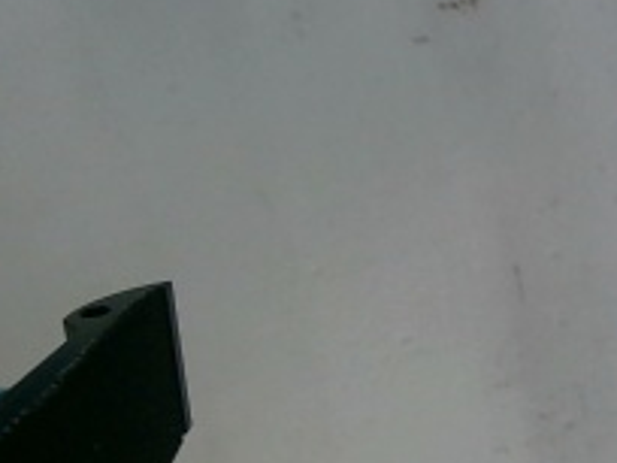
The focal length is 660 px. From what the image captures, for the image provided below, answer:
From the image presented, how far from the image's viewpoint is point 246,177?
23.9 centimetres

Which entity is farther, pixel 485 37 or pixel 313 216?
pixel 313 216

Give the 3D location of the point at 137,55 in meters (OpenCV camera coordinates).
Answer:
(-0.056, -0.059, 0.238)

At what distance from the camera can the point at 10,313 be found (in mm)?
272

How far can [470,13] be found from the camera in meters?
0.210

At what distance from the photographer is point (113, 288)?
0.260 metres

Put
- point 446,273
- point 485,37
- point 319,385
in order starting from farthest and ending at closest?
point 319,385 → point 446,273 → point 485,37

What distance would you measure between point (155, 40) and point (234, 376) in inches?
4.87

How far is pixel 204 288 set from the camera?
252 mm

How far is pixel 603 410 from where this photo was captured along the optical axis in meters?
0.229

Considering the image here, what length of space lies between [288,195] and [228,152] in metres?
0.025

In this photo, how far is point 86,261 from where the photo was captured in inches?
10.23

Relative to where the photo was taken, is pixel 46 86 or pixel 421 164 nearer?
pixel 421 164

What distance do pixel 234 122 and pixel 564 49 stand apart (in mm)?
113

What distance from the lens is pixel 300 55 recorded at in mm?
225

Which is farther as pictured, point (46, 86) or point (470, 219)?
point (46, 86)

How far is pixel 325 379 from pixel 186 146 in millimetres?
99

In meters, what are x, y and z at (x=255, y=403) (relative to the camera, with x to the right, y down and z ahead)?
(-0.020, 0.067, 0.259)

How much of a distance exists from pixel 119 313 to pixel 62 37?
0.588ft

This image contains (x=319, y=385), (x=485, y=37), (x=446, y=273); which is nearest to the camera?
(x=485, y=37)

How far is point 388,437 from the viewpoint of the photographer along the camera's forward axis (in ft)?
0.820

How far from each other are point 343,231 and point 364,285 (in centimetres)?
2.1

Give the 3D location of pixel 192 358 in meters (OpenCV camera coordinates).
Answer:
(-0.043, 0.049, 0.260)
